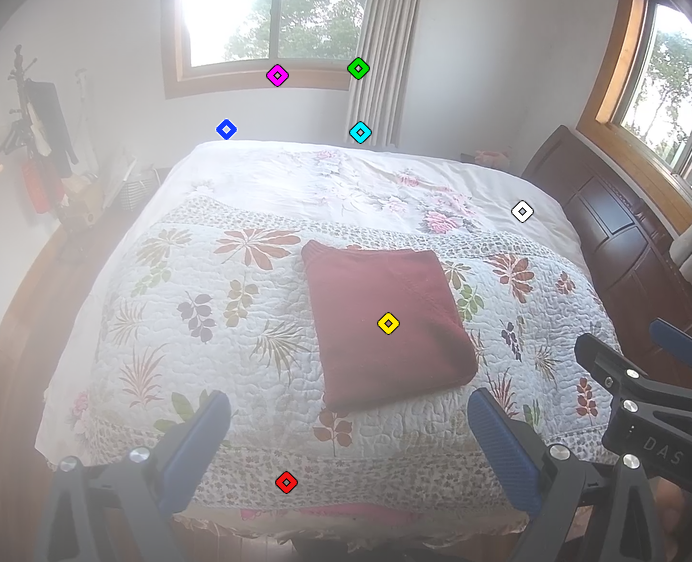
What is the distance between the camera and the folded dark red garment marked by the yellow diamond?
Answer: It's about 0.43m away.
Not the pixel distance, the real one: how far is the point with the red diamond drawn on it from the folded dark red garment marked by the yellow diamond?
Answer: Around 0.30m, point to point.
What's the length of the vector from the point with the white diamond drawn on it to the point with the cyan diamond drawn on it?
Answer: Around 1.21m.
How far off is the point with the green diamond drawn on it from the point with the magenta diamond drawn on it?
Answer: About 0.56m.
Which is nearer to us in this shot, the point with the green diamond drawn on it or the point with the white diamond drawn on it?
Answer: Closer: the point with the white diamond drawn on it
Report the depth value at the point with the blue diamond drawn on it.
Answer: The camera is 1.86m from the point with the blue diamond drawn on it.
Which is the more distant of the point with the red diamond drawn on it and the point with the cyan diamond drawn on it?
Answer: The point with the cyan diamond drawn on it.
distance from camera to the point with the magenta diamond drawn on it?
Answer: 1.62m.
